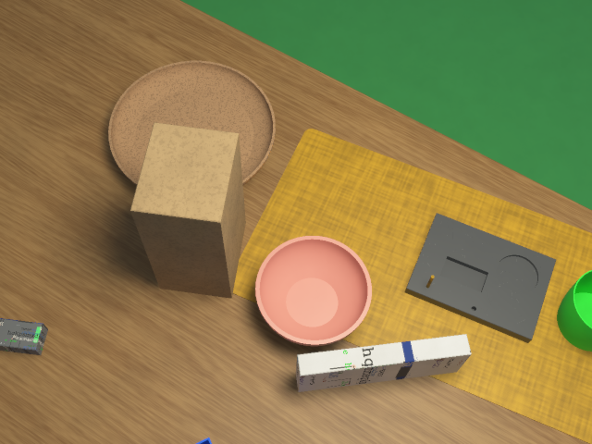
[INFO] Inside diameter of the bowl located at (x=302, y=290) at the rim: 123 millimetres
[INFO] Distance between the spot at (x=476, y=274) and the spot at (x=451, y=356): 150 millimetres
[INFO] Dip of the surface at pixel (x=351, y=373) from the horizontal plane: 89 degrees
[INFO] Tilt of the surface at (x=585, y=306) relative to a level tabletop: 0 degrees
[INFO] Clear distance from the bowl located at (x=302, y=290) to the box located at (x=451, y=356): 15 millimetres
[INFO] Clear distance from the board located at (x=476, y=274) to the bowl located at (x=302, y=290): 54 millimetres
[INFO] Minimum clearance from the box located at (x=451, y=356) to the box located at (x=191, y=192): 118 millimetres
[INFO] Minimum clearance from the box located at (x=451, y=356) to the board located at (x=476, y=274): 48 millimetres
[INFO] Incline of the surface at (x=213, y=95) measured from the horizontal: 1 degree
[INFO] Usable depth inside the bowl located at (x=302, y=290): 45 millimetres
